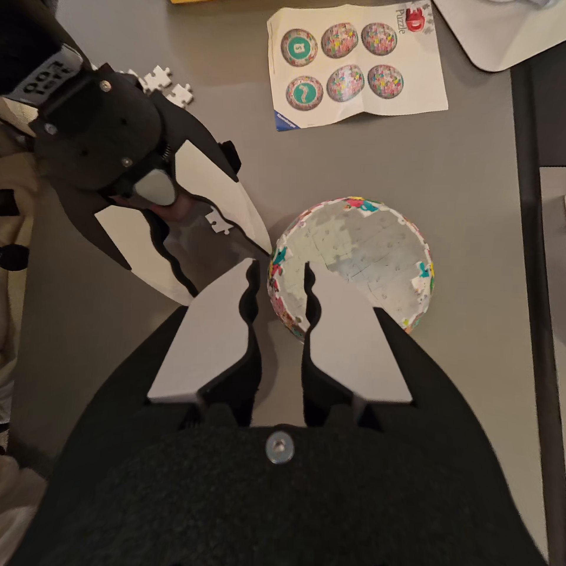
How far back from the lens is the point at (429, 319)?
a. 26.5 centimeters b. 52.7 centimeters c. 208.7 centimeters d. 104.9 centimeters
a

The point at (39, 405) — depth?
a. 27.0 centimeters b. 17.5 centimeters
a

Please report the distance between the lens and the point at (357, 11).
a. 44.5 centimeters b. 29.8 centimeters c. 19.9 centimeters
b

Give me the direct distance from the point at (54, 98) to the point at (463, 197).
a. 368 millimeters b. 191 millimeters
a

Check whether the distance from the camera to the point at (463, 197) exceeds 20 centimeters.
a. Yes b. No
a

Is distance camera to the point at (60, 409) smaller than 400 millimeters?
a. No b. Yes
b

